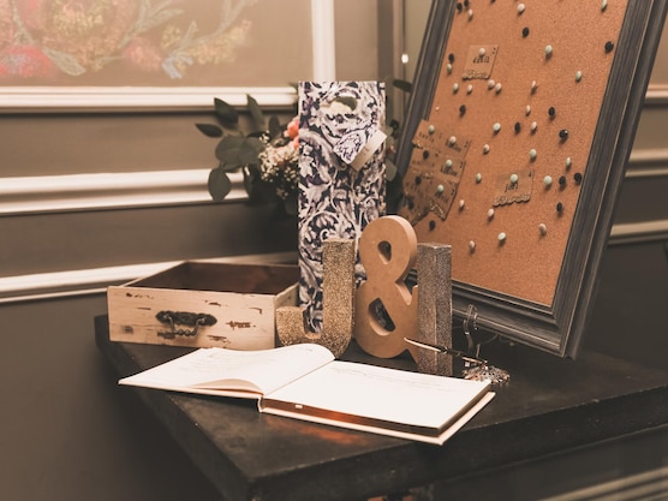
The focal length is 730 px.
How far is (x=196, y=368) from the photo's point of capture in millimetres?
1055

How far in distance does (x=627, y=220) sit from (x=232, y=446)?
44.6 inches

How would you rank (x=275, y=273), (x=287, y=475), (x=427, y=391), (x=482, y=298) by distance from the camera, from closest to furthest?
1. (x=287, y=475)
2. (x=427, y=391)
3. (x=482, y=298)
4. (x=275, y=273)

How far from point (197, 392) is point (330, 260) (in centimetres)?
29

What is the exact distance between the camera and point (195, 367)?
1.06 meters

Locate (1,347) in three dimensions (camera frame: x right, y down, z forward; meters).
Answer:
(-0.65, 0.19, 1.41)

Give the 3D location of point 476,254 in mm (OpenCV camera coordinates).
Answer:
(223, 6, 1144)

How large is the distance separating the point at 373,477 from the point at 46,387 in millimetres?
908

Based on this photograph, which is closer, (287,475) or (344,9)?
(287,475)

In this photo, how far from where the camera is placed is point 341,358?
1.13 m

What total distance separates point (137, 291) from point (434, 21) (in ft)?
2.39

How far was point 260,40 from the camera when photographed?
5.20 ft

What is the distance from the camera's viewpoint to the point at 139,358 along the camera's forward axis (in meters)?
1.16

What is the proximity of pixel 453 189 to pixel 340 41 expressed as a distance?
62cm

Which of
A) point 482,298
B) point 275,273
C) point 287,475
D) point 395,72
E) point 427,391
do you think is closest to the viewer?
point 287,475

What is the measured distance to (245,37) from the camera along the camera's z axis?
1569mm

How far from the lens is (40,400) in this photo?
56.9 inches

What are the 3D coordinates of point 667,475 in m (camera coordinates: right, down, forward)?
(0.66, 0.44, 1.45)

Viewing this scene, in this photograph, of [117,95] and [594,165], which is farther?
[117,95]

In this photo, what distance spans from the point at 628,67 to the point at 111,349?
0.94 meters

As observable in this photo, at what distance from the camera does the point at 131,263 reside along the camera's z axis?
4.94 feet

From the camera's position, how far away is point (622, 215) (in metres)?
1.61

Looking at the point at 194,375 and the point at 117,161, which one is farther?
the point at 117,161
